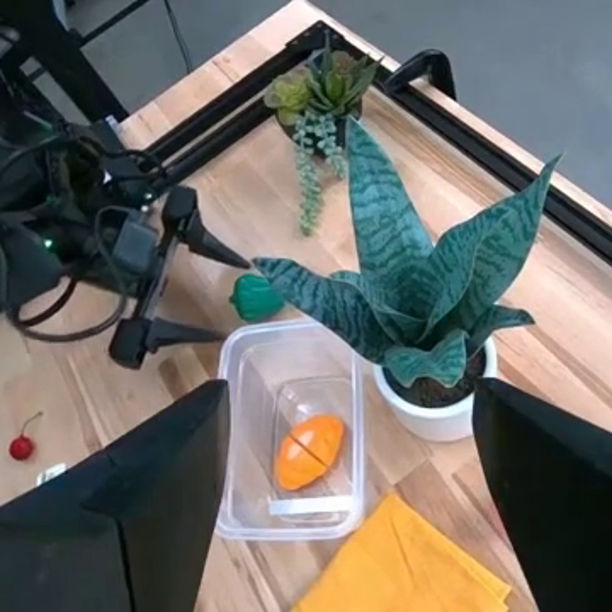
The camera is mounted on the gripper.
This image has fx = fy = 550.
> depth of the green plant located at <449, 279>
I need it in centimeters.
33
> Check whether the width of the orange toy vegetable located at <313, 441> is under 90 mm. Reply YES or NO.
YES
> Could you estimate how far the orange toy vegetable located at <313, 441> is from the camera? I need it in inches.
19
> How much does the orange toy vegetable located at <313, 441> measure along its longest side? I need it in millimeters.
73
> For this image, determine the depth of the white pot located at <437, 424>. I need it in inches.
17
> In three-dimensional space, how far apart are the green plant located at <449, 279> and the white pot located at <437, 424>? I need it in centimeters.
14
